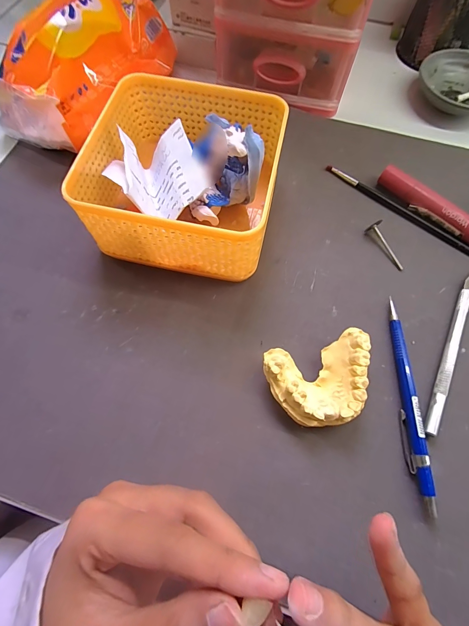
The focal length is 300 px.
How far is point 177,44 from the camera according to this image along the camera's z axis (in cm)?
31.8

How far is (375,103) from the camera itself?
32.1cm

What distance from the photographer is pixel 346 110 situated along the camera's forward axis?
0.317 meters

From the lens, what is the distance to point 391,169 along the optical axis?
0.260 m

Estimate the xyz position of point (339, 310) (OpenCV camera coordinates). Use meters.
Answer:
(0.081, -0.002, 0.230)

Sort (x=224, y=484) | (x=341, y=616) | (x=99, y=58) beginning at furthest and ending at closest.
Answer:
(x=99, y=58) > (x=224, y=484) > (x=341, y=616)

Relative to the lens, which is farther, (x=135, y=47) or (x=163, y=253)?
(x=135, y=47)

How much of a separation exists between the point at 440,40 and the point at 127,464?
50.0 cm

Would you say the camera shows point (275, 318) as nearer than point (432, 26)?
Yes

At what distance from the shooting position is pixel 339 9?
0.240 m

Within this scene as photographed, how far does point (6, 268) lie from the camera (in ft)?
0.777

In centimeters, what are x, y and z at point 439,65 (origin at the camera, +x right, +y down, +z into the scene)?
(21.8, -26.3, 32.0)

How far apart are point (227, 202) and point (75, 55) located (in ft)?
0.625

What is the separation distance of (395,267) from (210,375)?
0.171 metres

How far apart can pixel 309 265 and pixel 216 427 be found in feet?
0.468

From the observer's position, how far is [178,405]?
0.203m

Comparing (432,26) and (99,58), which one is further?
(432,26)

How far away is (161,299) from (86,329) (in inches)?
2.26

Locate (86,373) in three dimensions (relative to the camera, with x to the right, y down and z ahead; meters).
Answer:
(-0.103, 0.042, 0.209)

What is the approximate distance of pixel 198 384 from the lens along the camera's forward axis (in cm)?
20.9

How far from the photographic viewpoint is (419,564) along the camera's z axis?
0.568 feet

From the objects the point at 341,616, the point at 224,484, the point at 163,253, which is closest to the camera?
the point at 341,616

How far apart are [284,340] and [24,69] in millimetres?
287
